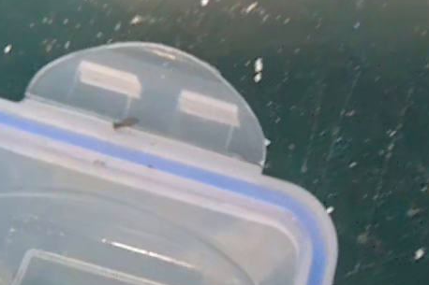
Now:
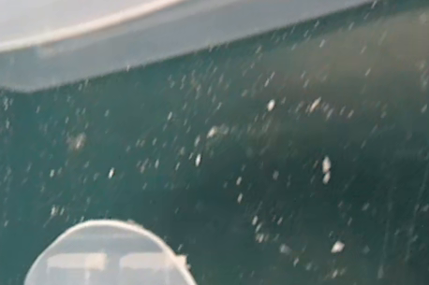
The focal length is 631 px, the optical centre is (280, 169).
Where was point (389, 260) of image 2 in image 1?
[313, 157]
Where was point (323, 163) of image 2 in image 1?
[255, 63]
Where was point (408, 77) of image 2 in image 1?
out of view
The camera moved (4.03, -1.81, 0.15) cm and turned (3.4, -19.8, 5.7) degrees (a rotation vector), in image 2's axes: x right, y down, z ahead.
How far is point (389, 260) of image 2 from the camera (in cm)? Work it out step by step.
In image 1: (313, 157)
Lens distortion: small, but non-square pixels can throw off triangulation
Depth by eye ≈ 15.8 cm
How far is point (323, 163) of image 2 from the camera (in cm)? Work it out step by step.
In image 1: (255, 63)
Lens distortion: small, but non-square pixels can throw off triangulation
Depth by eye ≈ 17.0 cm
